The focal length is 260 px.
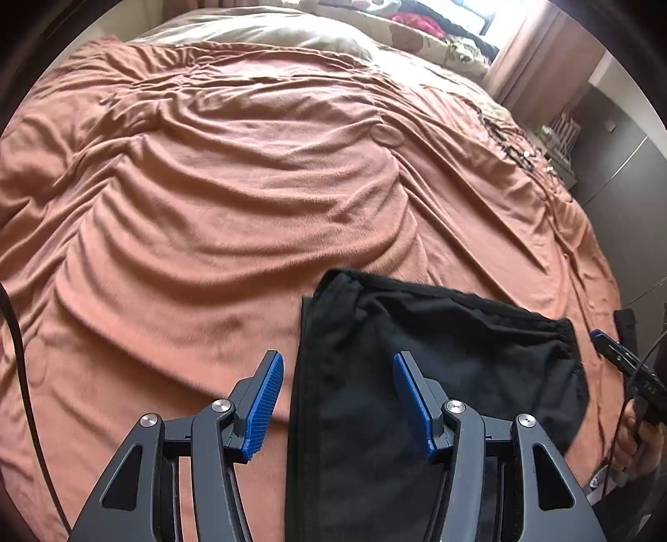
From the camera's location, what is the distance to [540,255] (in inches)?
13.17

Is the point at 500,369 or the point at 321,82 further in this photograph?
the point at 321,82

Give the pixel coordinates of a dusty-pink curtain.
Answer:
(537, 54)

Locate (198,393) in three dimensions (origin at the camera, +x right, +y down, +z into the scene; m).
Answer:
(-0.096, 0.074, 0.152)

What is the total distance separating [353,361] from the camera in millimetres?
178

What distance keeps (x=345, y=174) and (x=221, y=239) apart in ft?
0.546

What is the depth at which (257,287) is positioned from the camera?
0.199 m

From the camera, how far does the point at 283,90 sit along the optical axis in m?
0.329

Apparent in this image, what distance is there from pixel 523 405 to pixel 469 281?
14.7 cm

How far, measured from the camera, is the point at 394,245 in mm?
251

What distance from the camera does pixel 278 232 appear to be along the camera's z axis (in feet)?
0.748

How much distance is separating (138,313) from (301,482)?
0.573ft

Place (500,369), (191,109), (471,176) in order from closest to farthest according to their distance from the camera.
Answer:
(500,369)
(191,109)
(471,176)

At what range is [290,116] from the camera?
1.035ft

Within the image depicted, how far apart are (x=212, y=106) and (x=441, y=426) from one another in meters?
0.444

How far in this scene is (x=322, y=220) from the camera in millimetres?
245

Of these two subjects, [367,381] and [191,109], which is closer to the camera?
[367,381]

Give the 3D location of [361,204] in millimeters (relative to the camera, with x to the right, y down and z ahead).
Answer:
(29, -91, 268)
